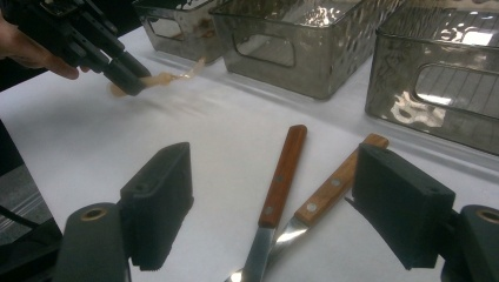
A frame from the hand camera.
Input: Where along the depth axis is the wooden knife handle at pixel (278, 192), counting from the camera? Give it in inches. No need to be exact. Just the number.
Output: 7
